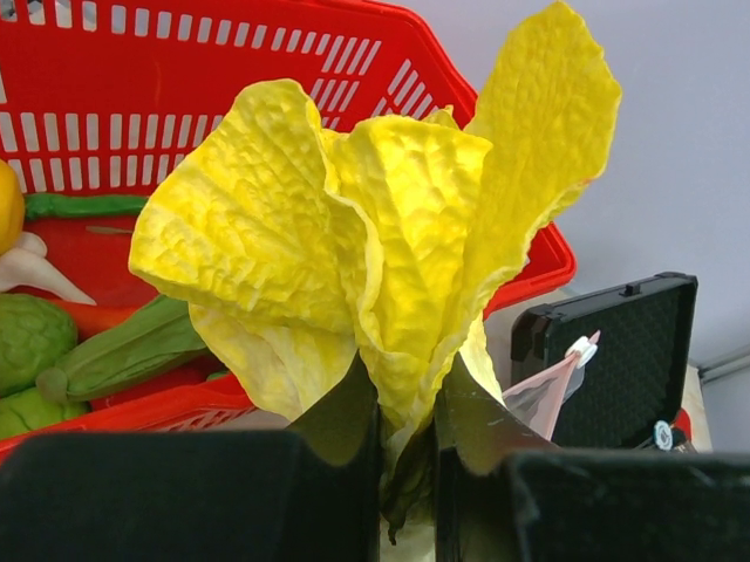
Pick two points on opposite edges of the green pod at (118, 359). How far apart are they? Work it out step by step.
Real size ≈ 4.1 cm
Opposite edges: (105, 331), (131, 386)
Size in the image = √((131 − 105)² + (386 − 331)²) = 61 px
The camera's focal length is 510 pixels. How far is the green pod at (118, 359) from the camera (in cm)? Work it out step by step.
Distance from the camera = focal length × real size ÷ size in the image = 510 × 4.1 ÷ 61 = 34.3 cm
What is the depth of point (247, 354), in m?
0.14
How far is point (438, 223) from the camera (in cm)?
10.9
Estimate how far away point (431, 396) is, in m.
0.10
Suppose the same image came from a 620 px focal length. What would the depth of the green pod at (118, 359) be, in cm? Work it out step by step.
Distance from the camera = focal length × real size ÷ size in the image = 620 × 4.1 ÷ 61 = 41.7 cm
